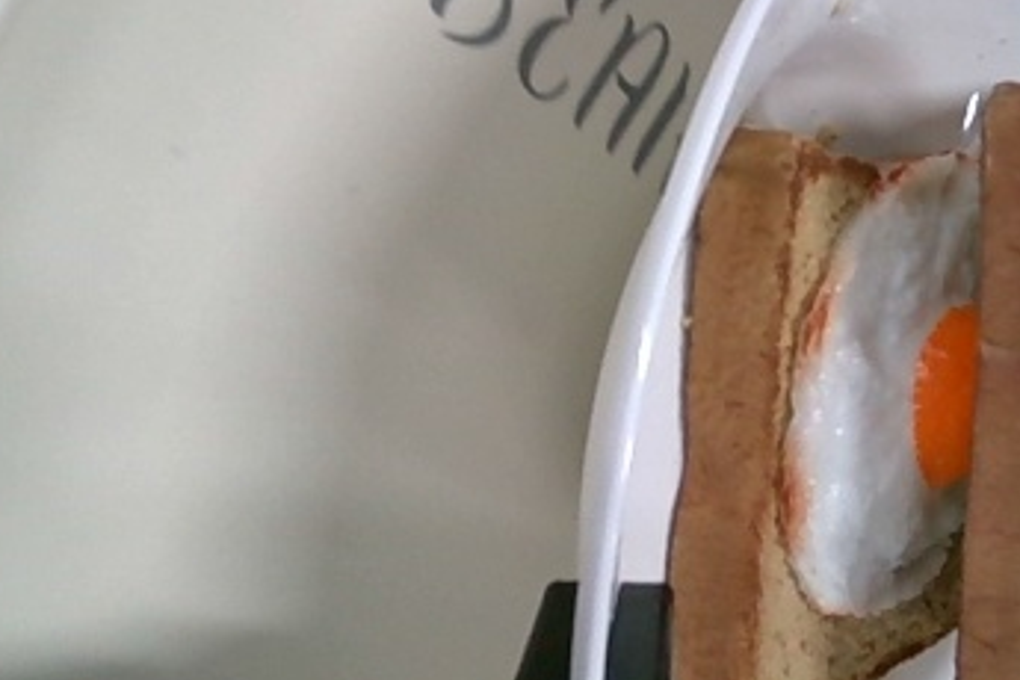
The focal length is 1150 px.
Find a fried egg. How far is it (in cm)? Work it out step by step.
Pixel: (879, 442)
Endpoints: (865, 612), (899, 167)
Size in the image = sqrt((899 - 865)**2 + (612 - 167)**2) = 446 px
True size ~ 8.1 cm
Depth = focal length * true size / size in the image = 1150 * 8.1 / 446 = 20.9 cm
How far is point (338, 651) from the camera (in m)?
0.173
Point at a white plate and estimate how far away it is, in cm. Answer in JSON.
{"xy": [885, 13], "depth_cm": 22.2}
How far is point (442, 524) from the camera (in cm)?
18.9
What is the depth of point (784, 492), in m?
0.187
